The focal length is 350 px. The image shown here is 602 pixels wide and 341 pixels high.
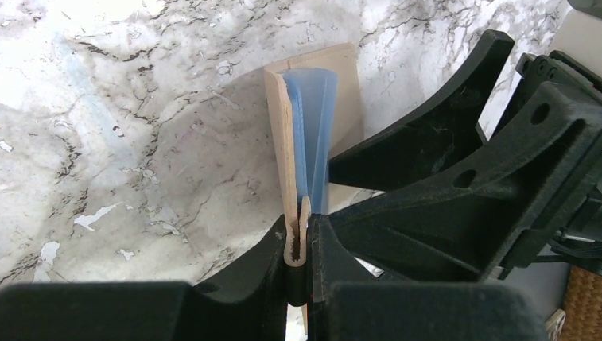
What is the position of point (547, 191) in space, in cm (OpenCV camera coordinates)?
(8.7, 0.7, 11.6)

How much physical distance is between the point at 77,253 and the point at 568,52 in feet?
0.80

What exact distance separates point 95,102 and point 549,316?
2.759ft

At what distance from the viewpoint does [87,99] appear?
0.15 metres

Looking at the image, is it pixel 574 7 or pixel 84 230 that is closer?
pixel 574 7

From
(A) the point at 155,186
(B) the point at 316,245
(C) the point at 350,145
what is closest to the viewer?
(B) the point at 316,245

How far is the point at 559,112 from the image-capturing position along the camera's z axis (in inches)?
4.12

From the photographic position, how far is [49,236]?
0.16 meters

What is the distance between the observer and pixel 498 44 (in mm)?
163

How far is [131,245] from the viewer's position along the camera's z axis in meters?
0.18

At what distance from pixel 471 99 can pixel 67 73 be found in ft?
0.62

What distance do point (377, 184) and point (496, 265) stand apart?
90 millimetres

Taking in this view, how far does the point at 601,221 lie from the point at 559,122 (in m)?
0.07

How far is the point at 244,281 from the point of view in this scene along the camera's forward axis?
7.7cm

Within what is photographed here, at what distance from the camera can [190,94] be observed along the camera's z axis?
179 millimetres

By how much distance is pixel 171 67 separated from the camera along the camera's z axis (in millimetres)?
171

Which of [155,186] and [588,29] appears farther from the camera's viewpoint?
[155,186]

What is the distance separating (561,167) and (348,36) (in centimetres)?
15.3

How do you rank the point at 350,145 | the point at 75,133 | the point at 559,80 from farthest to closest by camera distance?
the point at 350,145
the point at 75,133
the point at 559,80

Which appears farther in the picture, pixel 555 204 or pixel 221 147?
pixel 221 147

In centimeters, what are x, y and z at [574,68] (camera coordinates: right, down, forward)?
(11.3, -4.2, 13.7)

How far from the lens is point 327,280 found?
0.08 m

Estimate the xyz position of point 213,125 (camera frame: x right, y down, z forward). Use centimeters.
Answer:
(-4.7, -2.4, 18.9)
